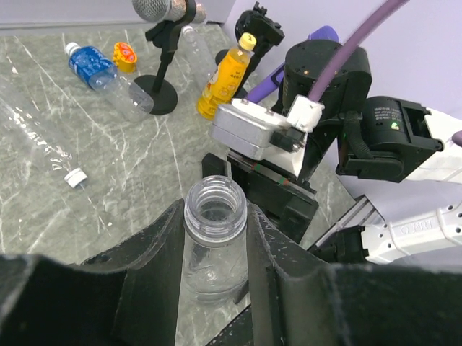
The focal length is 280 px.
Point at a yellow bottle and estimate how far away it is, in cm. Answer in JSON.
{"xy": [220, 89], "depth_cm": 61.8}
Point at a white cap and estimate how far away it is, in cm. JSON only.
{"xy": [76, 176], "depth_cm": 46.7}
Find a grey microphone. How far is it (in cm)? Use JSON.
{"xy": [154, 11], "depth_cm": 37.6}
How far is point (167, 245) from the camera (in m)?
0.096
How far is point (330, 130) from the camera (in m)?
0.271
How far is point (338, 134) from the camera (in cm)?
28.0
